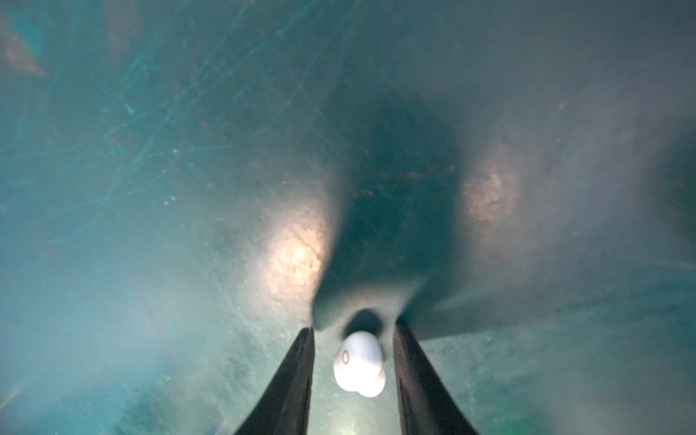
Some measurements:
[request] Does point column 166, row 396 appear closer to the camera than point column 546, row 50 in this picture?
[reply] No
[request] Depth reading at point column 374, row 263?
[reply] Estimated at 0.082 meters.
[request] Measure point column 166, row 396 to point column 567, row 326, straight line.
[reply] Looks like 0.207 meters.
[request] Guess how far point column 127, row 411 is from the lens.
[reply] About 0.165 meters.
